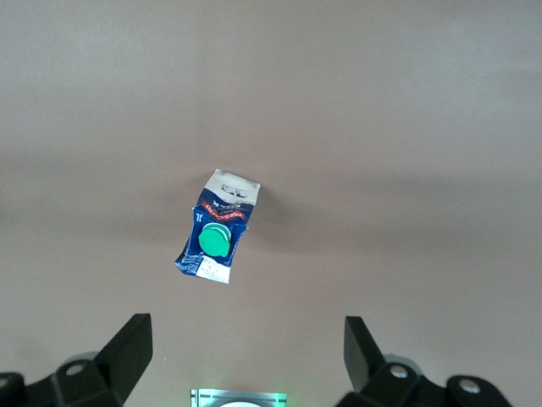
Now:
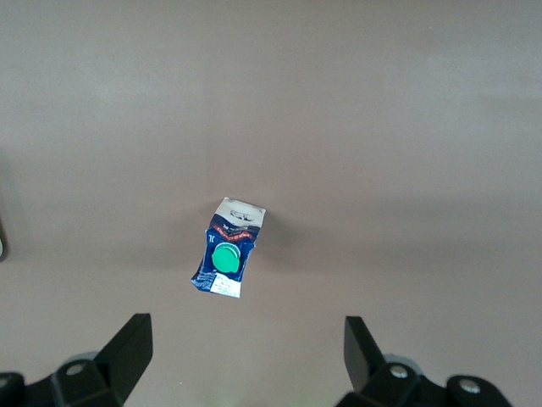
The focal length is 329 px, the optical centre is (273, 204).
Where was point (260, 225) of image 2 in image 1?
[254, 202]
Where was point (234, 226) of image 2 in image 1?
[225, 203]
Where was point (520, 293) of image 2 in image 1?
[520, 284]
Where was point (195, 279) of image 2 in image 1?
[179, 262]
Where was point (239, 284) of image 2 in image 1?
[228, 269]
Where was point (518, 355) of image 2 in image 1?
[510, 344]
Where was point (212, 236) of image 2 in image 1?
[199, 214]
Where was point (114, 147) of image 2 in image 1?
[93, 108]
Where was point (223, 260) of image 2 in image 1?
[211, 242]
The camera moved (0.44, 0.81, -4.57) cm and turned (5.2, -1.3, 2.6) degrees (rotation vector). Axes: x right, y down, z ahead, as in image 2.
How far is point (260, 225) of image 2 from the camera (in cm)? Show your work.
Same point in image 1: (254, 202)
Lens distortion: small
Corrected for the turn = (254, 202) rotated by (-5.2, 1.3, -2.6) degrees = (262, 233)
Disparity in y = 233 - 225 = 8 px, too small to triangulate
Depth by eye ≈ 48.5 cm
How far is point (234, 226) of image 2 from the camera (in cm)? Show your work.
Same point in image 1: (225, 203)
Lens distortion: small
Corrected for the turn = (225, 203) rotated by (-5.2, 1.3, -2.6) degrees = (233, 235)
Disparity in y = 235 - 226 = 9 px, too small to triangulate
Depth by eye ≈ 45.8 cm
